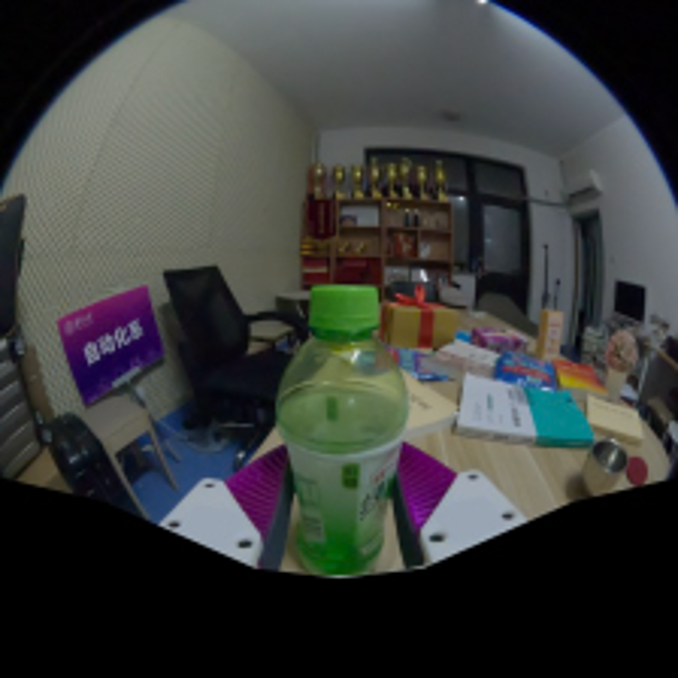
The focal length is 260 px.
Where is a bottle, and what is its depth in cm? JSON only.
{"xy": [340, 425], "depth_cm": 8.7}
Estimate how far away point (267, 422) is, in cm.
142.3
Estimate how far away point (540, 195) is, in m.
2.417
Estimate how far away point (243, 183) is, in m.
1.729
